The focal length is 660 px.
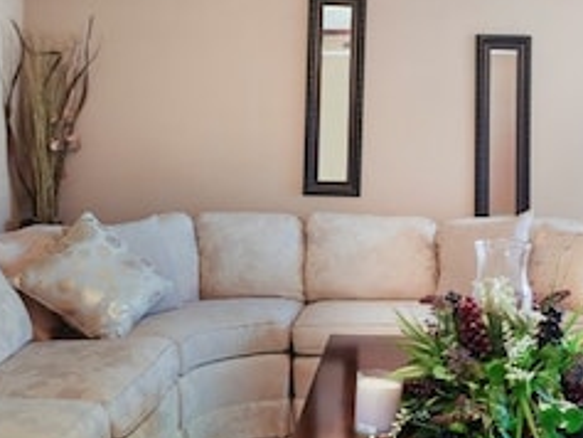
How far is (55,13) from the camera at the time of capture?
12.8ft

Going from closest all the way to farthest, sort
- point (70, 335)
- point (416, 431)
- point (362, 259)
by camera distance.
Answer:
point (416, 431), point (70, 335), point (362, 259)

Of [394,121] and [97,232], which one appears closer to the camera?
[97,232]

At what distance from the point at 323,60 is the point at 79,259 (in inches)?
69.0

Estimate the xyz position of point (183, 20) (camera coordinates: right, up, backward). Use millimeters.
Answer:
(-584, 1145, -3826)

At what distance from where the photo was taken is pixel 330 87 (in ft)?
12.3

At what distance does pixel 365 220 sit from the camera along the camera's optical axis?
3.55 meters

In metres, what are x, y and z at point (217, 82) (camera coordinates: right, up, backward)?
(-0.39, 0.80, -3.84)

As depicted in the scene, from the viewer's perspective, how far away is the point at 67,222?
4.00 m

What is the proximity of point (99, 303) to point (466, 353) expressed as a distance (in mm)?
1643

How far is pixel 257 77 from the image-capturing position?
12.5ft

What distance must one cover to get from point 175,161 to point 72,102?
656mm

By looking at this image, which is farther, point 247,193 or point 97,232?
point 247,193

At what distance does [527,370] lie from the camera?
143 cm

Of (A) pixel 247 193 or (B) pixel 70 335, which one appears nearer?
(B) pixel 70 335

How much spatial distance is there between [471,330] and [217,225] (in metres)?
2.26

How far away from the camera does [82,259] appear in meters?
2.78

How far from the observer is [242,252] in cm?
352

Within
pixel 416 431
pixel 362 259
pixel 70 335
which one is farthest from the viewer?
pixel 362 259

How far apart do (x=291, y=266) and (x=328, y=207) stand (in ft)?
1.62

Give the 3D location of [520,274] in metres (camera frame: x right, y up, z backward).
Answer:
(0.62, -0.14, -1.68)

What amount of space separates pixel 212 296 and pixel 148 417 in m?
1.21

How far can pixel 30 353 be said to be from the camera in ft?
8.23
